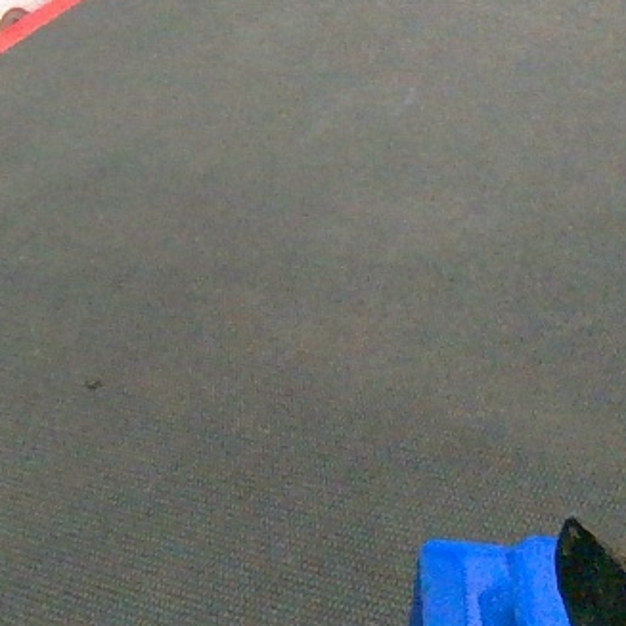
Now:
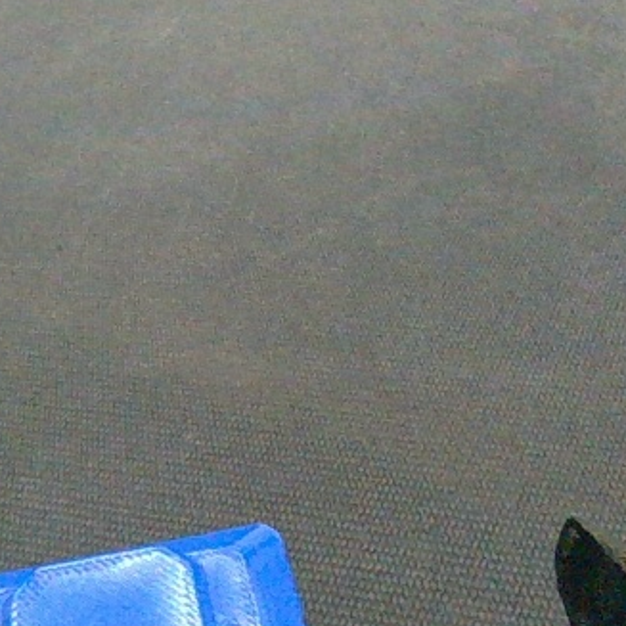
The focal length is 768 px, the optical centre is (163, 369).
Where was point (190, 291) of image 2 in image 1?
[495, 352]
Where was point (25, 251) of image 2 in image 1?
[328, 302]
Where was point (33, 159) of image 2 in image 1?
[312, 216]
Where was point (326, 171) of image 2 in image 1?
[602, 247]
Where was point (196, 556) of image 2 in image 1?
moved
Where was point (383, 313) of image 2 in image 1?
out of view
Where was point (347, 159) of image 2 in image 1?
[621, 238]
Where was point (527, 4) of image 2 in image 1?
out of view
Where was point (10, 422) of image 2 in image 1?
[354, 456]
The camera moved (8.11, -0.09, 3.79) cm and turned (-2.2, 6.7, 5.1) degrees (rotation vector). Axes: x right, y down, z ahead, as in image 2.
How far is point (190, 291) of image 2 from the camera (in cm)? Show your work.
Match in image 1: (495, 352)
Lens distortion: small
Without the rotation = (495, 352) rotated by (2.2, -6.7, -5.1) degrees = (390, 299)
Disparity in x = 390 - 190 = 200 px
Pixels from centre = 390 - 163 = 227 px
Depth = (focal length × move right - pixels from centre × move ahead) / disparity = (768 × 8.11 - 227 × 3.79) / 200 = (6228.48 - 860.33) / 200 = 5368.15 / 200 = 26.8 cm
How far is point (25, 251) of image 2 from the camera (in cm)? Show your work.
Match in image 1: (328, 302)
Lens distortion: small
Without the rotation = (328, 302) rotated by (2.2, -6.7, -5.1) degrees = (229, 263)
Disparity in x = 229 - 25 = 204 px
Pixels from centre = 229 - 163 = 66 px
Depth = (focal length × move right - pixels from centre × move ahead) / disparity = (768 × 8.11 - 66 × 3.79) / 204 = (6228.48 - 250.14) / 204 = 5978.34 / 204 = 29.3 cm
